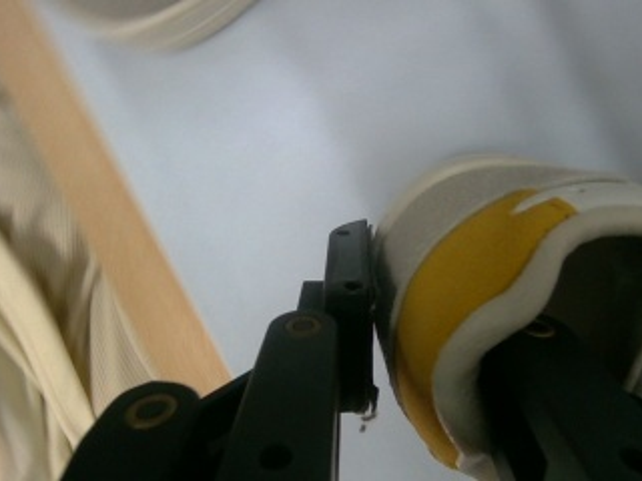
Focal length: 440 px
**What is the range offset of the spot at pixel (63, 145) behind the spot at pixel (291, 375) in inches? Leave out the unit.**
4.5

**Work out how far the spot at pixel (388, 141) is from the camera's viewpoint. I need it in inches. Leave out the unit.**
4.9

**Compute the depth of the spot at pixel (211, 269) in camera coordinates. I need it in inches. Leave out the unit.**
5.6

